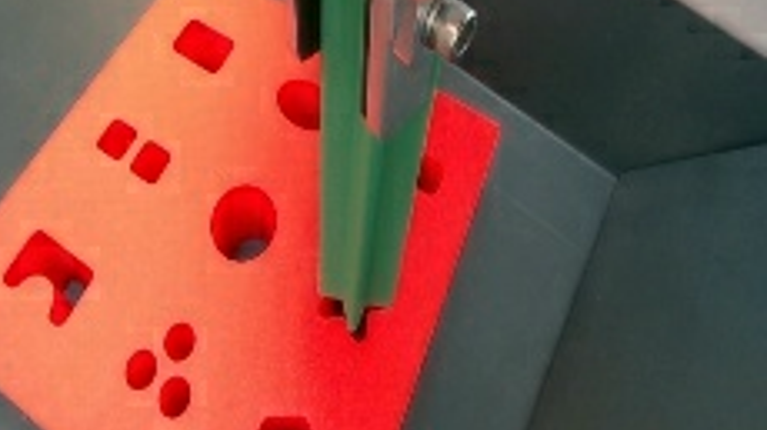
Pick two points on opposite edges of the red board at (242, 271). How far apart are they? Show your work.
Real span ≈ 22.8 cm
Endpoints: (54, 133), (412, 396)
Span in the image = √((412 - 54)² + (396 - 133)²) = 444 px
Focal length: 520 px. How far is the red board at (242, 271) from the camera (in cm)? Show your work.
Depth = focal length × real span / span in the image = 520 × 22.8 / 444 = 26.7 cm
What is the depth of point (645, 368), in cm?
26.3
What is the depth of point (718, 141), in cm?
30.6
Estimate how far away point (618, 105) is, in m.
0.33
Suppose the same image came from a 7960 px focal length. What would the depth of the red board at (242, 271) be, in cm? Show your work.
Depth = focal length × real span / span in the image = 7960 × 22.8 / 444 = 408.8 cm
